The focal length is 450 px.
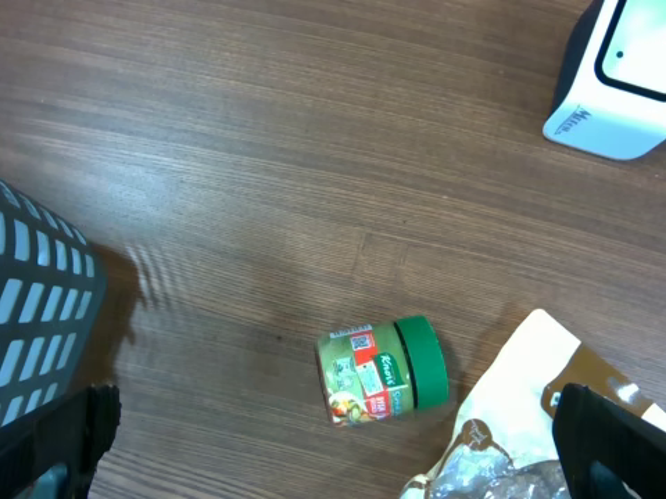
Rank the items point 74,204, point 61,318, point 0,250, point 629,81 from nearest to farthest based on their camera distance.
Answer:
point 0,250, point 61,318, point 629,81, point 74,204

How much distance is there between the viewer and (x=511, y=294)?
1.242 ft

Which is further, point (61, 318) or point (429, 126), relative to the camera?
point (429, 126)

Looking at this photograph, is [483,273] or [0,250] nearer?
[0,250]

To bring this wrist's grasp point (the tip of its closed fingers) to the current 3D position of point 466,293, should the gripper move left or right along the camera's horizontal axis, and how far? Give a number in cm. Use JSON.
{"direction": "right", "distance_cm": 11.4}

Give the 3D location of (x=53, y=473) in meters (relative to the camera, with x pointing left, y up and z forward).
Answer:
(0.051, -0.041, 0.080)

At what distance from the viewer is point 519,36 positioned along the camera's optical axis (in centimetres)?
41.8

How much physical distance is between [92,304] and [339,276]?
19.2 cm

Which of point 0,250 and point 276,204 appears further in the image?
point 276,204

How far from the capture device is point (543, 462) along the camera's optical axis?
0.357 m

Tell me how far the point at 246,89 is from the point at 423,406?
0.305 metres

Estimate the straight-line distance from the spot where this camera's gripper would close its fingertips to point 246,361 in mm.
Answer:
285

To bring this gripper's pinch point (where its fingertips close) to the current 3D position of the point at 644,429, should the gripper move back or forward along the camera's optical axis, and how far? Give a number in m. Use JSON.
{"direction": "back", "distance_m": 0.023}

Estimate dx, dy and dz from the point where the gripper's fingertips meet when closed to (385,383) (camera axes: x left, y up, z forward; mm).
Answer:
(-36, -56, 206)

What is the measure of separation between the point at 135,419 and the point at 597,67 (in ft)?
1.488

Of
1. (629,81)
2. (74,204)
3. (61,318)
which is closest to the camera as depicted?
(61,318)

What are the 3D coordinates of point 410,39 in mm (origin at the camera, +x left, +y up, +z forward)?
(-71, 195, 415)

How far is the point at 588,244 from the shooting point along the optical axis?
387mm

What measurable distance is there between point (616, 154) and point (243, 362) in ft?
1.197

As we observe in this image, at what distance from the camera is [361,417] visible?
306 millimetres

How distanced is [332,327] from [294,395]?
6.2 cm

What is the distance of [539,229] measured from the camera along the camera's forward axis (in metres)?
0.388

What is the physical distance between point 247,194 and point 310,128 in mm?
81

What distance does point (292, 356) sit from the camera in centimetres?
36.7

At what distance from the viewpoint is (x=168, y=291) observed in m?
0.374

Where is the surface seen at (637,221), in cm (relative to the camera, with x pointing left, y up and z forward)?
(-26.6, 2.5, 39.1)

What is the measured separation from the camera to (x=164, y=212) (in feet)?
1.261
